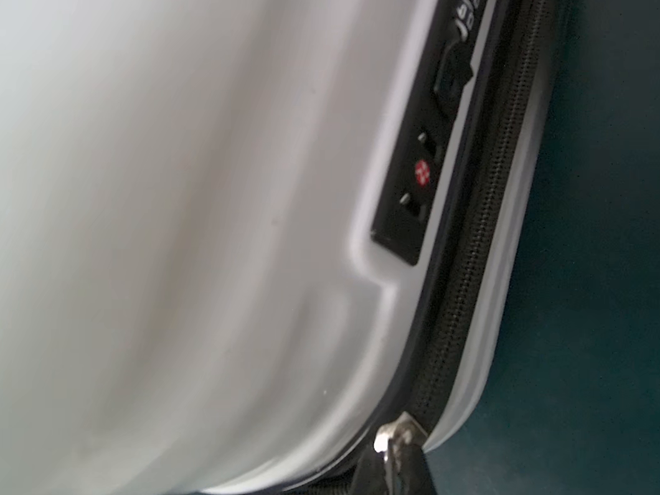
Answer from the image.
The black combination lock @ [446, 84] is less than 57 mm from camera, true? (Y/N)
N

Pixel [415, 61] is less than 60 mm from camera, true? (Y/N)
N

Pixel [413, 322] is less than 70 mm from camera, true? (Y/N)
N

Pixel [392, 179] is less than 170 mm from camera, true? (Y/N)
Y

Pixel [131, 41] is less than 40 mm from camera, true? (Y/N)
N

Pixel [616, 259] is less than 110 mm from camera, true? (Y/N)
N

